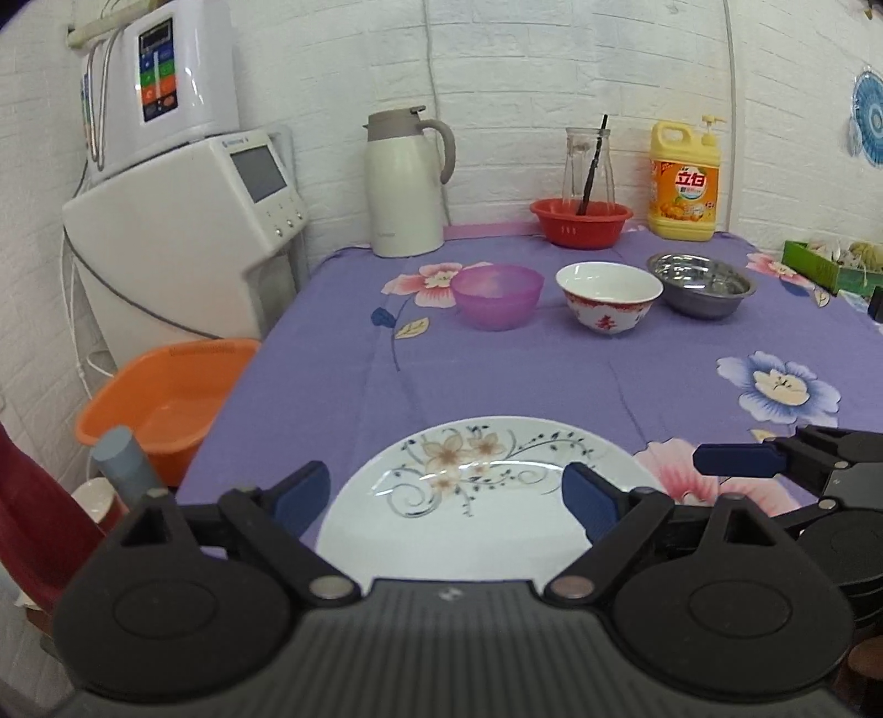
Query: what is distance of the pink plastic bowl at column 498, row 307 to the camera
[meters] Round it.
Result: Maybe 0.40 m.
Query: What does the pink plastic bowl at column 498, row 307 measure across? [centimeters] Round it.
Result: I'd estimate 9 cm.
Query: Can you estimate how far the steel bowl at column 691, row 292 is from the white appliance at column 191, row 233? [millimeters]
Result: ~708 mm
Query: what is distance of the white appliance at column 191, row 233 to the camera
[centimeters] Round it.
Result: 54 cm.
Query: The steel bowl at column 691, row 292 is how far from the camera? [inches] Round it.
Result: Close to 16 in.
